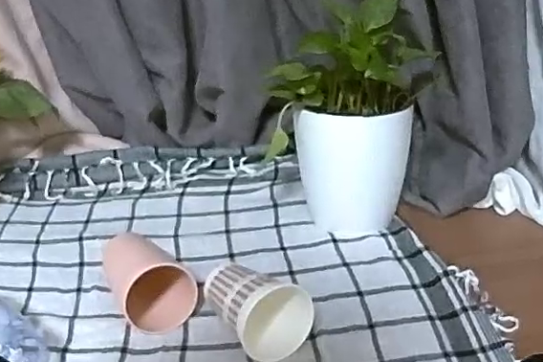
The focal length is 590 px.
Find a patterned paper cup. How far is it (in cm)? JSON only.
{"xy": [263, 308], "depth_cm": 49.8}
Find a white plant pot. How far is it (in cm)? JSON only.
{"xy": [353, 161], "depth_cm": 65.4}
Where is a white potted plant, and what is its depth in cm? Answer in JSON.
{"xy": [353, 83], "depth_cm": 66.3}
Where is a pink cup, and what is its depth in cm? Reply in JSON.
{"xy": [157, 291], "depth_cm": 57.4}
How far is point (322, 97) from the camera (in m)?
0.651
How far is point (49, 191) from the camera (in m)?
0.828
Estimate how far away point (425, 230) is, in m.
0.713
